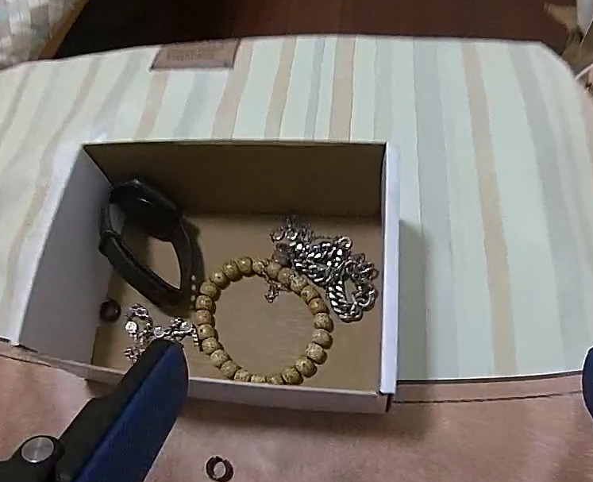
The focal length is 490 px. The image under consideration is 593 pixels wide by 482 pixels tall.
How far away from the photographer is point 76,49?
1.11 meters

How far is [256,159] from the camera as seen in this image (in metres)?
0.25

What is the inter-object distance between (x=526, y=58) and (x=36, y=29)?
21.18 inches

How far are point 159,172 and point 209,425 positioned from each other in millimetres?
140

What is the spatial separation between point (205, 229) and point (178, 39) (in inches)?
36.43

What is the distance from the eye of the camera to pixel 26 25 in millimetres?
480

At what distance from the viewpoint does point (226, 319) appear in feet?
0.88

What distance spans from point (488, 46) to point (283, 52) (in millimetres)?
162

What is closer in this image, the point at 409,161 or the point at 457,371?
the point at 457,371

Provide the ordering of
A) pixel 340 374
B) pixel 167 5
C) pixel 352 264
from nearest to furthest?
pixel 340 374, pixel 352 264, pixel 167 5

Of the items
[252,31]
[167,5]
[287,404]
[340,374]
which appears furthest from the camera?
[167,5]

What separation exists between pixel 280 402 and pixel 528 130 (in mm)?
232

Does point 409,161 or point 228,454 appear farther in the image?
point 409,161

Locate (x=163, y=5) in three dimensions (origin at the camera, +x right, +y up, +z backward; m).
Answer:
(-0.368, 0.599, -1.142)

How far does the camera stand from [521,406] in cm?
22.3

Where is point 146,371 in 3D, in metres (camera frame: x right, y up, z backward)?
(-0.032, -0.027, -0.097)

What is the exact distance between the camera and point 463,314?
0.25 m

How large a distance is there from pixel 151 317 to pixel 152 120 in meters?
0.15

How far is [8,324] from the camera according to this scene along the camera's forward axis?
28.8cm

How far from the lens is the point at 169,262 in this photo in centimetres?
29.1

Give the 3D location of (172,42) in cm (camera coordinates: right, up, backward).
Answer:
(-30.7, 45.6, -106.4)

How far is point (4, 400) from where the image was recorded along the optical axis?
0.866 feet

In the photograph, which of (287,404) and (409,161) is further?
(409,161)
